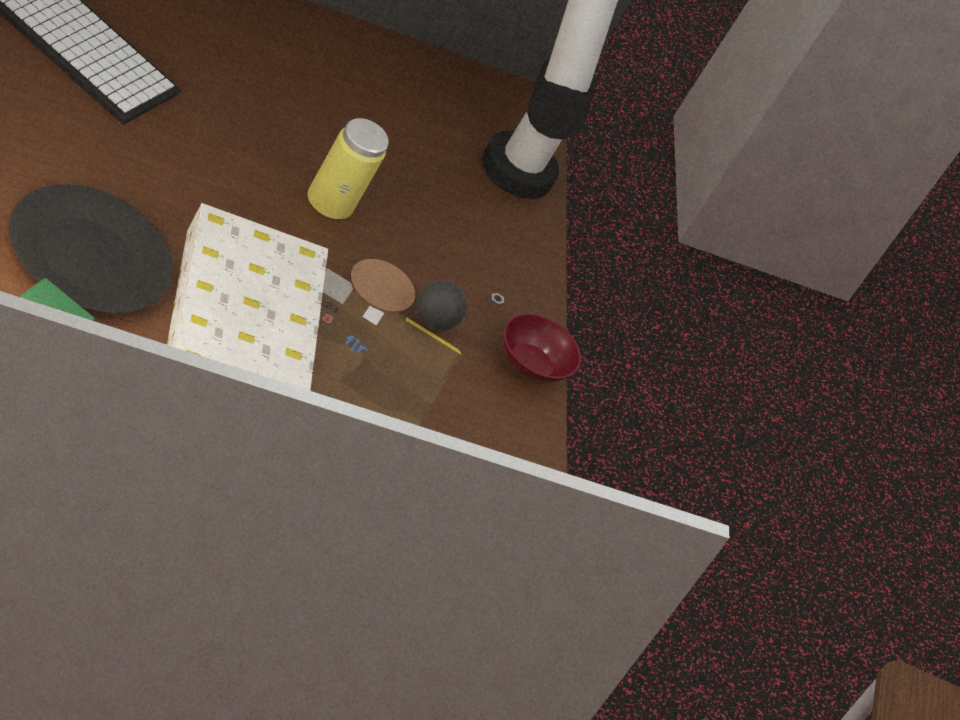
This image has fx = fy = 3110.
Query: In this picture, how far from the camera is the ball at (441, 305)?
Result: 4.38 m
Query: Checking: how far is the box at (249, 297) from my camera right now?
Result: 4.22 m
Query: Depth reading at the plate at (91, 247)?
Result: 4.24 m
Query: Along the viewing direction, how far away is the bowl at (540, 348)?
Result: 4.49 m
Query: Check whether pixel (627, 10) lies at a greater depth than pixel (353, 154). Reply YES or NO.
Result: YES
